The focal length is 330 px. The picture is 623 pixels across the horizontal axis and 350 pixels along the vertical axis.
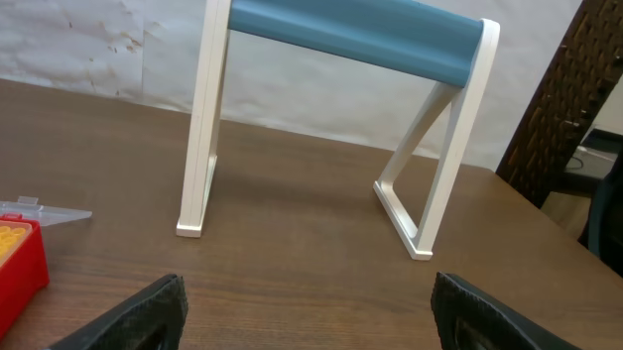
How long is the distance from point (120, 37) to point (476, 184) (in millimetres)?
738

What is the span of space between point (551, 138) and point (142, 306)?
102.0 centimetres

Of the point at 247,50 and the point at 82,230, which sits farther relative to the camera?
the point at 247,50

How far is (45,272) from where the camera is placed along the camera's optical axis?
0.846 ft

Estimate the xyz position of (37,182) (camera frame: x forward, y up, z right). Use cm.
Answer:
(36.1, -0.9, -30.9)

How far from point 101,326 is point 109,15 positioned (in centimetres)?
62.2

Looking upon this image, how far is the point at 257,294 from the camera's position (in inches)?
12.23

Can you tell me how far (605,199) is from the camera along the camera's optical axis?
0.779 meters

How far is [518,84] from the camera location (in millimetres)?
718

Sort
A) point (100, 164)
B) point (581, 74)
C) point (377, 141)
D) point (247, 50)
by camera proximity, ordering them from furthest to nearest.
point (581, 74), point (377, 141), point (247, 50), point (100, 164)

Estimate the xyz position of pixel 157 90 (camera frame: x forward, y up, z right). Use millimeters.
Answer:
(598, 156, -284)

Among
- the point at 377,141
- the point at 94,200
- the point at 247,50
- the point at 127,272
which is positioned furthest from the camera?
the point at 377,141

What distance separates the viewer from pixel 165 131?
1.767 ft

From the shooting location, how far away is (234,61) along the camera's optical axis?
597mm

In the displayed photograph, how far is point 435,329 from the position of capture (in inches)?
12.94

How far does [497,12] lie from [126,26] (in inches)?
26.92

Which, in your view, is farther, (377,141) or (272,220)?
(377,141)

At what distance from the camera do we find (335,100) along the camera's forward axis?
659mm

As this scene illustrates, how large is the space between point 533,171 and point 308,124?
0.646 meters

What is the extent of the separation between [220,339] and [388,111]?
1.823 feet

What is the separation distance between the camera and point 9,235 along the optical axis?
230 millimetres

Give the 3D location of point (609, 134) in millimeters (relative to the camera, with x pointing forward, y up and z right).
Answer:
(1658, 208, 1522)

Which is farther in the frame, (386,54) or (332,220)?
(332,220)
